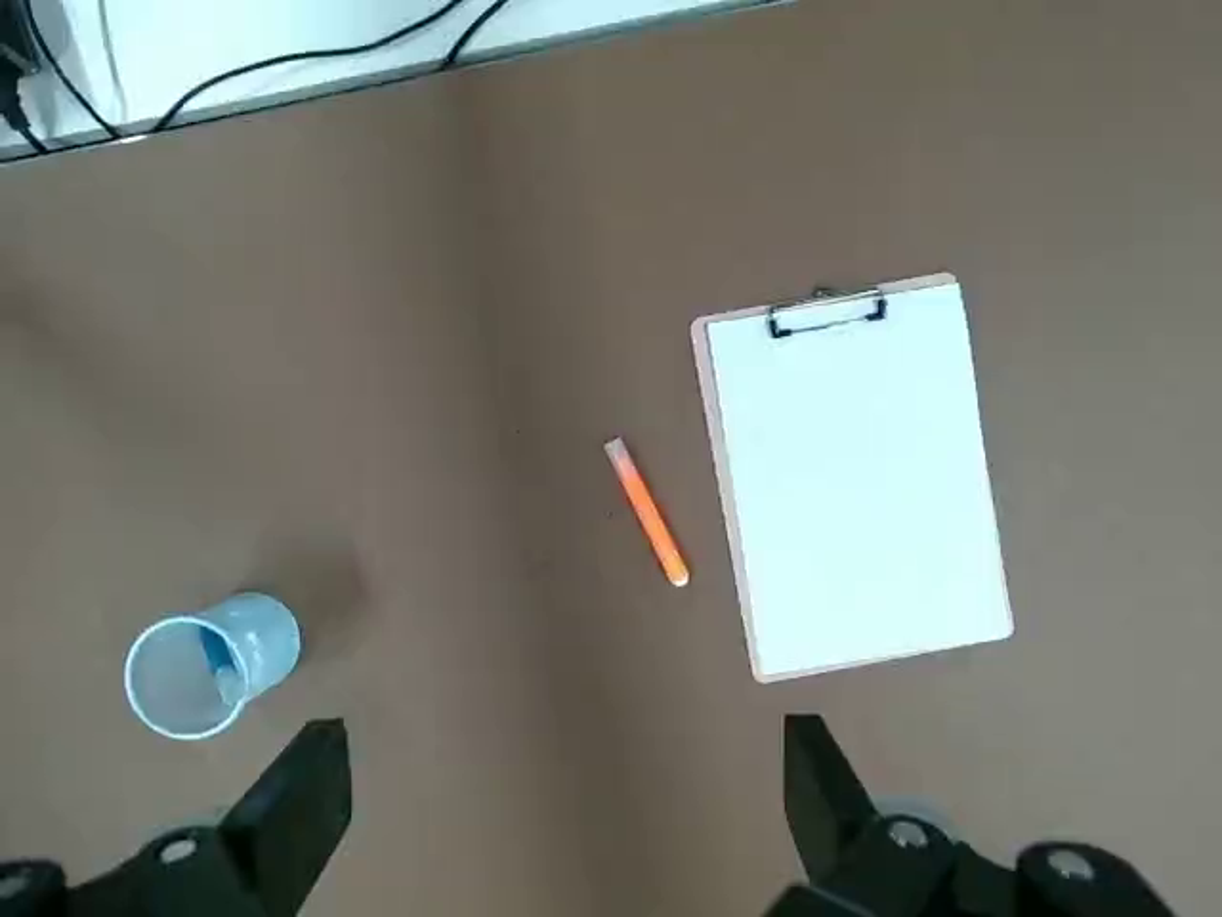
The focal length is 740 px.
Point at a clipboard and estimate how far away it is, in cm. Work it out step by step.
Position in the image: (842, 411)
Edges: (822, 292), (889, 658)
Apparent size = √((889 - 822)² + (658 - 292)²) = 372 px
Actual size ≈ 30.9 cm
Depth = focal length × actual size / apparent size = 740 × 30.9 / 372 = 61.5 cm
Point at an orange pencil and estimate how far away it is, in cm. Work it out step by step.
Position in the image: (625, 469)
Edges: (611, 440), (683, 585)
Apparent size = √((683 - 611)² + (585 - 440)²) = 162 px
Actual size ≈ 13.4 cm
Depth = focal length × actual size / apparent size = 740 × 13.4 / 162 = 61.2 cm
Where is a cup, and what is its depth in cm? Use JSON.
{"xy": [197, 667], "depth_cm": 57.6}
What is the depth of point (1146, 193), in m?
0.600
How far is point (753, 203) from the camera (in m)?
0.605
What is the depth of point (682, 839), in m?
0.623
